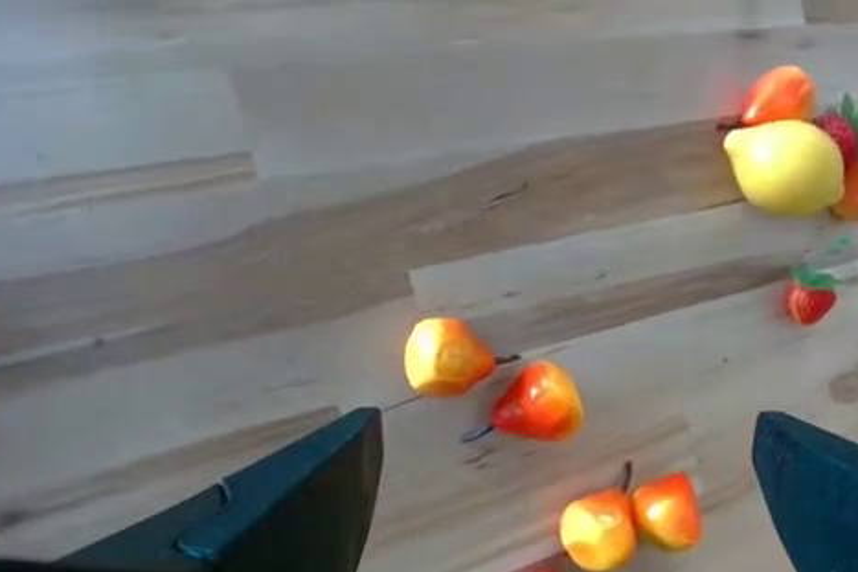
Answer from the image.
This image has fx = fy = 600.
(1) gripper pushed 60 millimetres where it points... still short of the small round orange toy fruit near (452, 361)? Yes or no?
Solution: Yes.
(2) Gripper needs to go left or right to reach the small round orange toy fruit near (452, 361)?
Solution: Left, no doubt.
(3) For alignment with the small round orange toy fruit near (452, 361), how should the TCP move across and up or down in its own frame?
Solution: Go 31 millimetres left and 26 millimetres down.
